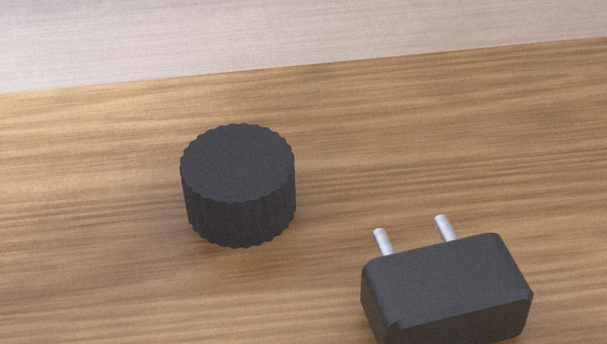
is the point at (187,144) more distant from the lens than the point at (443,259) yep
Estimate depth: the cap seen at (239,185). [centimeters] approx. 24.8cm
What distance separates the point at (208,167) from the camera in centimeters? approx. 25.3cm
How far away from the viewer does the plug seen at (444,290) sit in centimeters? approx. 21.8cm
